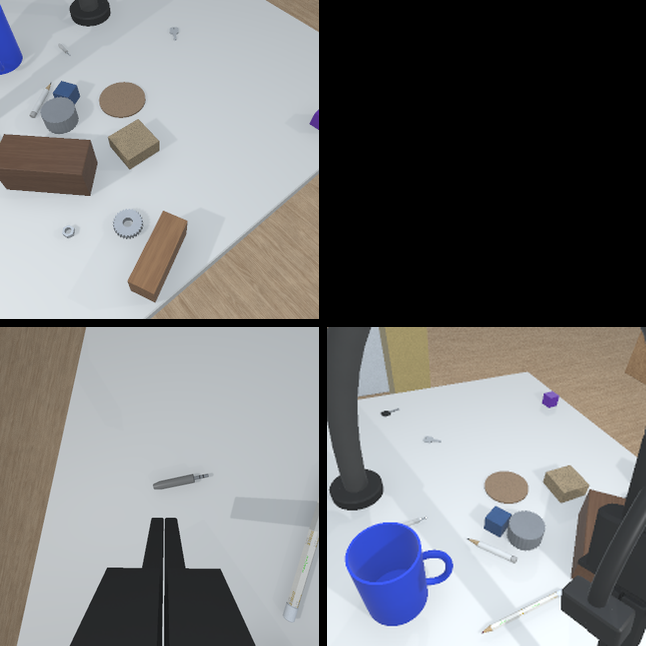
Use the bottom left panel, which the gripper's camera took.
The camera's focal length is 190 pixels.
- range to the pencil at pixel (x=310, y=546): 15.1 cm
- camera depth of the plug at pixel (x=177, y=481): 18.4 cm
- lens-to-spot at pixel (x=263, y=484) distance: 16.9 cm
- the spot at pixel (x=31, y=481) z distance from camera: 139.3 cm
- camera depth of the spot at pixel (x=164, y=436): 19.7 cm
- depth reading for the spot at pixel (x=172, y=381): 19.6 cm
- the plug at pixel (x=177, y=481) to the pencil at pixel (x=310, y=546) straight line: 12.2 cm
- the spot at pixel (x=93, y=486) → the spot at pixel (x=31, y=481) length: 144.0 cm
